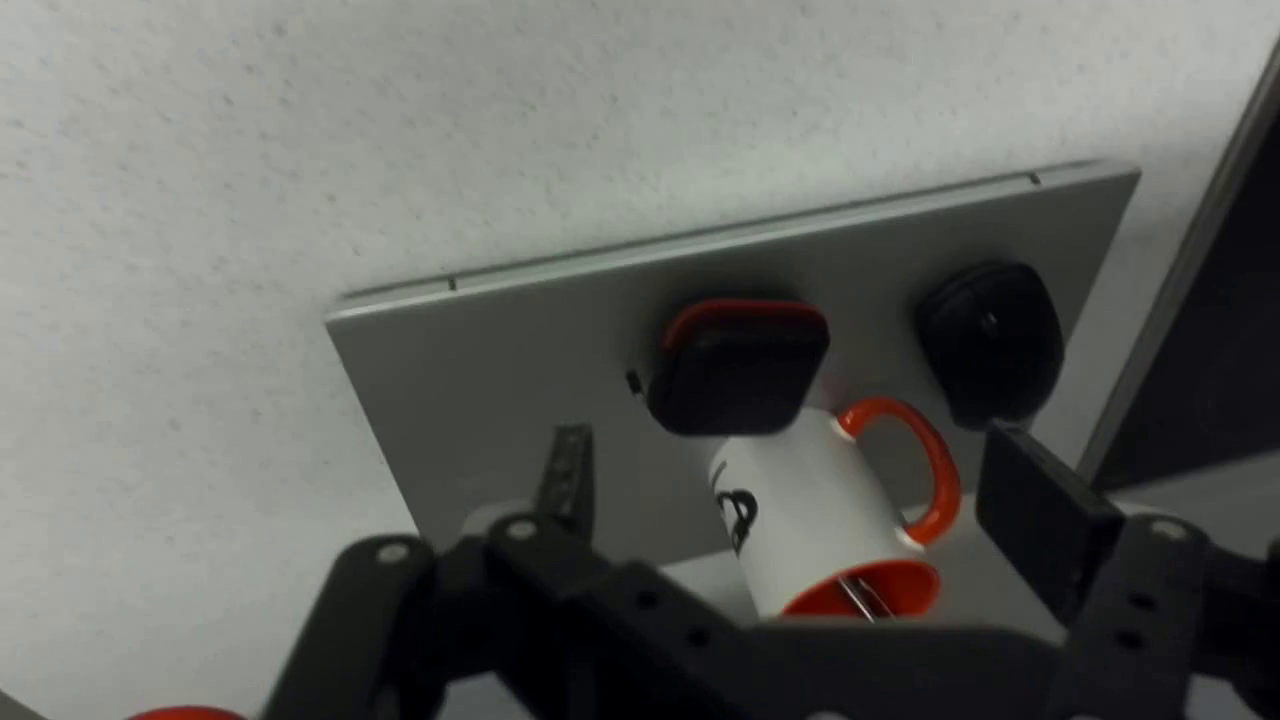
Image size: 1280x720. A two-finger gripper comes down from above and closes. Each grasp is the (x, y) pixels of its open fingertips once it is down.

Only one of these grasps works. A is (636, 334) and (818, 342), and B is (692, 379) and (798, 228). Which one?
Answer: A

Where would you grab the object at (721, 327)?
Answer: [[648, 307], [828, 310]]

